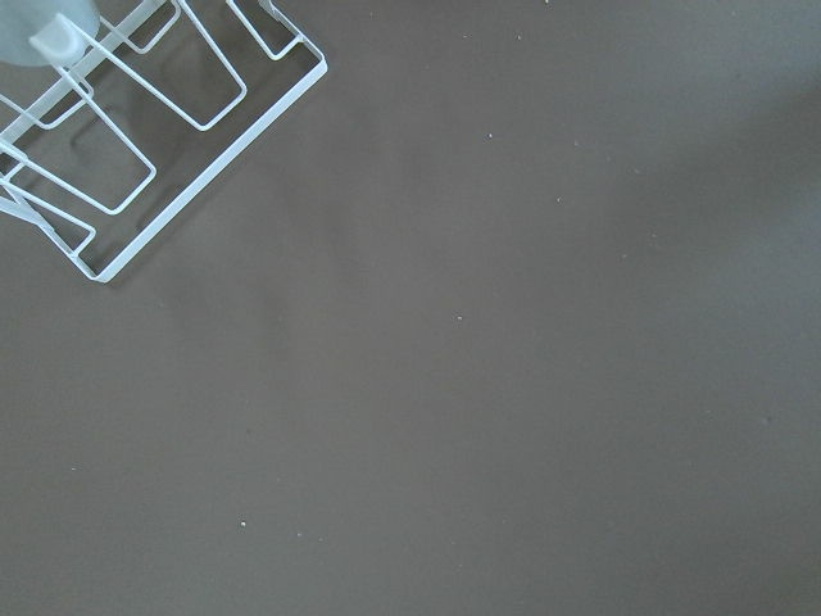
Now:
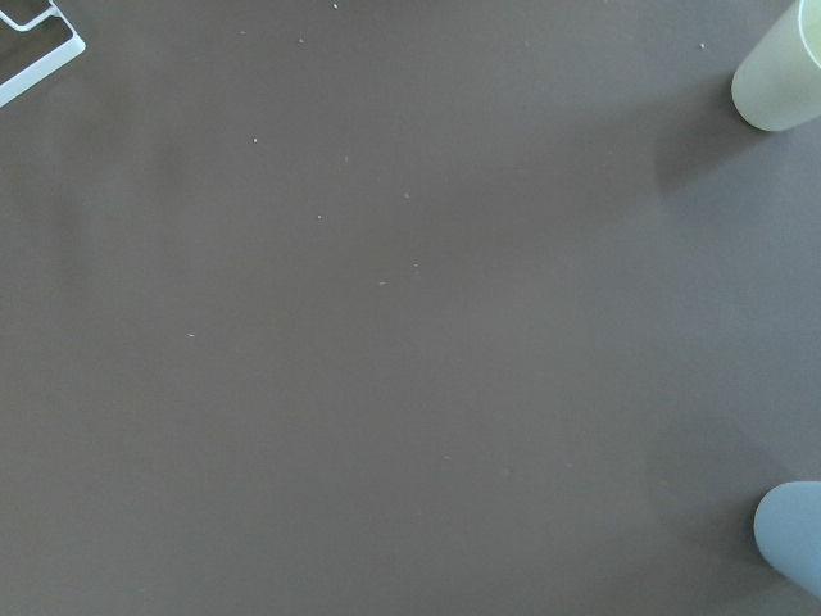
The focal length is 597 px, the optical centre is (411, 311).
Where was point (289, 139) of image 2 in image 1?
[520, 131]
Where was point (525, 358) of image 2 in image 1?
[767, 312]
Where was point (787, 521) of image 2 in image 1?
out of view
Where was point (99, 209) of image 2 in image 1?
[362, 214]
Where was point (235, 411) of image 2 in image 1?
[505, 382]
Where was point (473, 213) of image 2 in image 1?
[702, 181]
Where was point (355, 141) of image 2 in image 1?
[582, 126]
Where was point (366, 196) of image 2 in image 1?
[598, 176]
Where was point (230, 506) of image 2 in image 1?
[512, 465]
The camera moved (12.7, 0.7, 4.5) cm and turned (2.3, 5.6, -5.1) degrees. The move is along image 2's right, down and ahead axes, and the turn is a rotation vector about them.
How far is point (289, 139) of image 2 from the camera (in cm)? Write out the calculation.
Match in image 1: (520, 131)
Lens distortion: small
With the camera's turn undone = (520, 131) rotated by (-2.3, -5.6, 5.1) degrees = (474, 167)
Disparity in x = 474 − 289 = 185 px
Pixels from centre = 474 − 411 = 63 px
Depth = (focal length × move right − pixels from centre × move ahead) ÷ disparity = (597 × 12.7 − 63 × 4.5) ÷ 185 = (7581.9 − 283.5) ÷ 185 = 7298.4 ÷ 185 = 39.5 cm
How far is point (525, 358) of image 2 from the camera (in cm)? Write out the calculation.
Match in image 1: (767, 312)
Lens distortion: small
With the camera's turn undone = (767, 312) rotated by (-2.3, -5.6, 5.1) degrees = (690, 363)
Disparity in x = 690 − 525 = 165 px
Pixels from centre = 690 − 411 = 279 px
Depth = (focal length × move right − pixels from centre × move ahead) ÷ disparity = (597 × 12.7 − 279 × 4.5) ÷ 165 = (7581.9 − 1255.5) ÷ 165 = 6326.4 ÷ 165 = 38.3 cm
